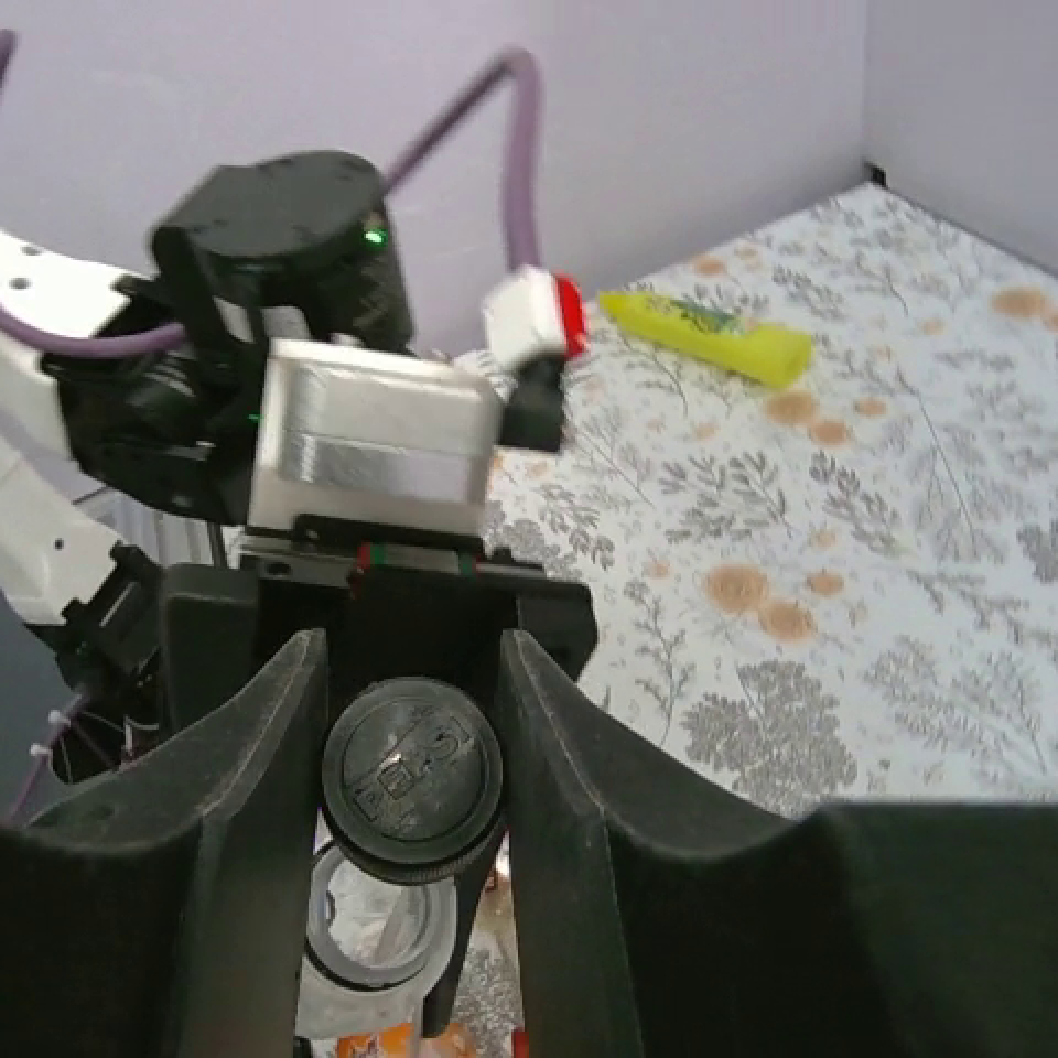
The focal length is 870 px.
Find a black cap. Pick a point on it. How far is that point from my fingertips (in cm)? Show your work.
Where the fingertips would meet: pixel (415, 650), depth ≈ 14.9 cm
Black cap: pixel (411, 765), depth ≈ 13.3 cm
Forward = object depth - fingertip depth = 13.3 - 14.9 = -1.6 cm
Right of the fingertips ≈ -0.1 cm
Down from the fingertips ≈ 1.6 cm
Total distance = sqrt(forward^2 + right^2 + down^2) = sqrt((-1.6)^2 + (-0.1)^2 + 1.6^2) = 2.3 cm
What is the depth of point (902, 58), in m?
0.770
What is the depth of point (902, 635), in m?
0.510
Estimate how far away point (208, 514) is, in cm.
31.6
